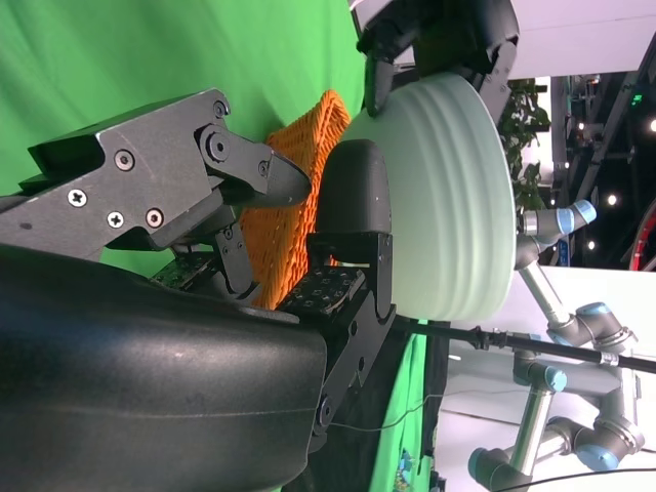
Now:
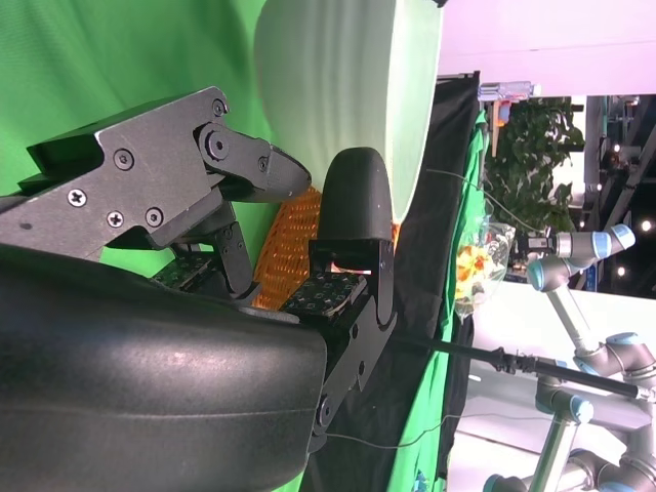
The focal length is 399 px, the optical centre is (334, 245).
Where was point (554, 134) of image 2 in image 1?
[520, 116]
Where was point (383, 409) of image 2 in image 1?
[366, 393]
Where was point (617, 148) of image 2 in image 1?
[581, 126]
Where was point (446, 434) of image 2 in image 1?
[429, 413]
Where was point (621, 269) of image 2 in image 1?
[591, 243]
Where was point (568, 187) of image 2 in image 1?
[536, 166]
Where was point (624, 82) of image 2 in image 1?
[583, 62]
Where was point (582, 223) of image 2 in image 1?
[553, 201]
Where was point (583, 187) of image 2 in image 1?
[552, 165]
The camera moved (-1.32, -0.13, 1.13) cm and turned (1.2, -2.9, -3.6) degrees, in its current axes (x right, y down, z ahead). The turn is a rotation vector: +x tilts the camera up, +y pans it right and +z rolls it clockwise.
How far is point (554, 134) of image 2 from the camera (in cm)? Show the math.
In image 1: (520, 116)
Lens distortion: small
With the camera's turn undone = (520, 116) rotated by (-1.2, 2.9, 3.6) degrees = (552, 135)
Shift in x = 552 − 554 = -2 px, too small to triangulate
Depth by eye ≈ 361.1 cm
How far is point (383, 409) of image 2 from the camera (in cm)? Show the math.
In image 1: (366, 393)
Lens distortion: small
With the camera's turn undone = (366, 393) rotated by (-1.2, 2.9, 3.6) degrees = (377, 406)
Shift in x = 377 − 383 = -6 px, too small to triangulate
Depth by eye ≈ 83.9 cm
